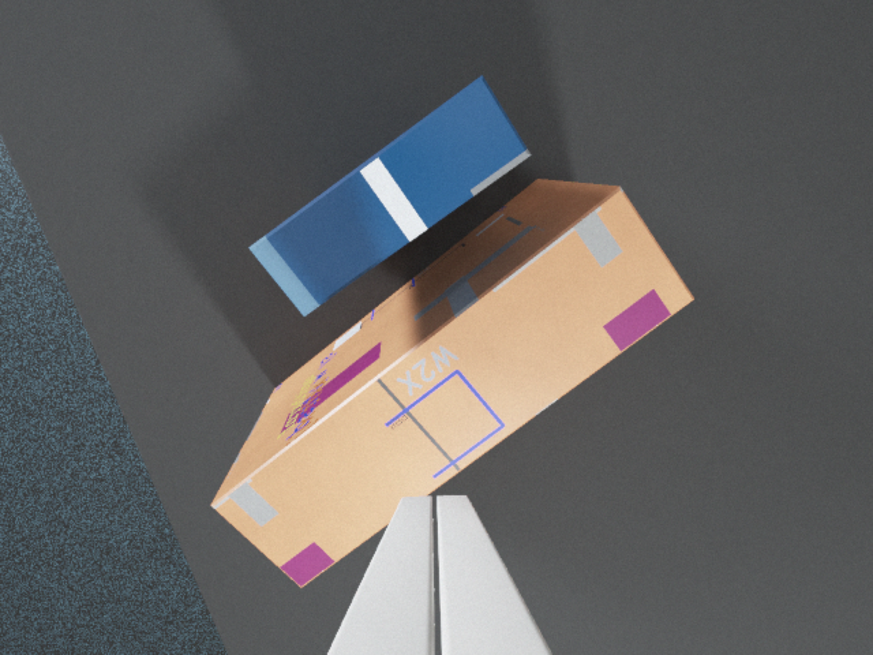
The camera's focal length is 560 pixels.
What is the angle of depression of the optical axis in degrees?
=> ~73°
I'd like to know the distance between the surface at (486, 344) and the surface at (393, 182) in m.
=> ~0.06 m
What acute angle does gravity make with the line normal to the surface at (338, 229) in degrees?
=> ~0°
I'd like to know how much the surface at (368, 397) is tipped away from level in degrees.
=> ~1°
